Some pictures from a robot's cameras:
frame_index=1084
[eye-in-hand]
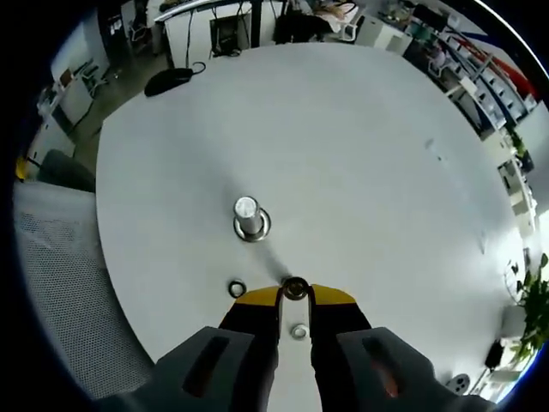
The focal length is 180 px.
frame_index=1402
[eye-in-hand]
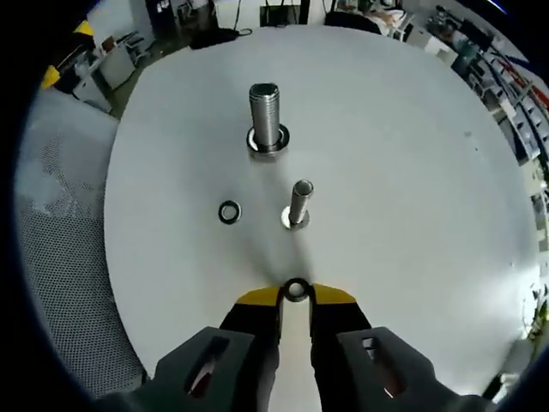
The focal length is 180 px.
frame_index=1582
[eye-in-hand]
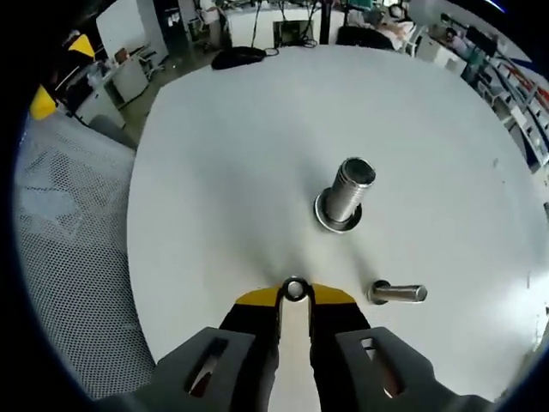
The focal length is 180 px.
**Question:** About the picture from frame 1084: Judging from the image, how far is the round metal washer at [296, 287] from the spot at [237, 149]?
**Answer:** It comes to 174 mm.

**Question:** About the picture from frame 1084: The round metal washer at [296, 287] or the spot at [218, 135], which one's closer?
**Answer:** The round metal washer at [296, 287], by the look of it.

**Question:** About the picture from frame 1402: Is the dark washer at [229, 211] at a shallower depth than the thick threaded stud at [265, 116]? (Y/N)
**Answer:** N

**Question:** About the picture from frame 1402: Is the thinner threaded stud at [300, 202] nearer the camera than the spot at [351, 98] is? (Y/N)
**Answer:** Y

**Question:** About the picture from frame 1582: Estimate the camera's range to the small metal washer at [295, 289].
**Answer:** About 122 mm from the camera.

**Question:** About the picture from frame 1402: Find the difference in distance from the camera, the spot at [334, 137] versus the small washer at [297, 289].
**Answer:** Close to 44 mm.

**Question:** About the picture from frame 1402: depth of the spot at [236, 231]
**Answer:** I'd estimate 133 mm.

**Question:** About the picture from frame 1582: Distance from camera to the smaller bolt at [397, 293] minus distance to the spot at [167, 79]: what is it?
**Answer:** Close to -1425 mm.

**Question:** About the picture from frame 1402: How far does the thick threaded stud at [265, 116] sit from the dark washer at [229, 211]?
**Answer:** Straight line: 76 mm.

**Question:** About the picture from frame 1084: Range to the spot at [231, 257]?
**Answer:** It's roughly 171 mm from the lens.

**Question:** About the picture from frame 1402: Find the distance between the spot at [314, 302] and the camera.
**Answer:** It's roughly 85 mm from the lens.

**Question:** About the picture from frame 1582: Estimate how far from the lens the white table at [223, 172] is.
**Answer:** 164 mm or so.

